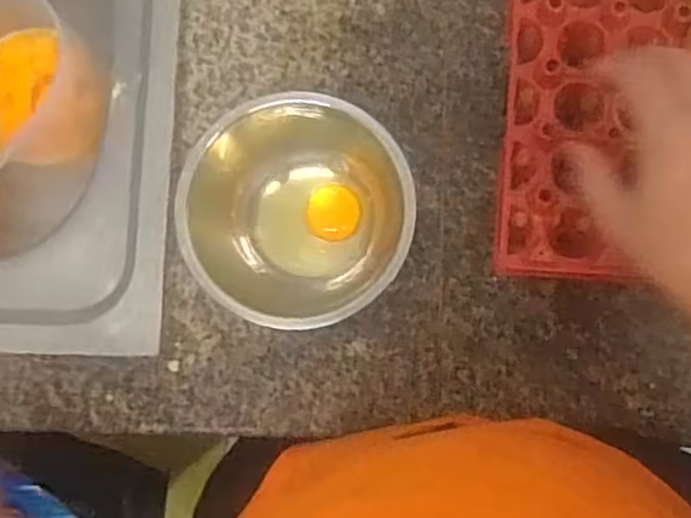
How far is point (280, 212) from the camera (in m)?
0.500
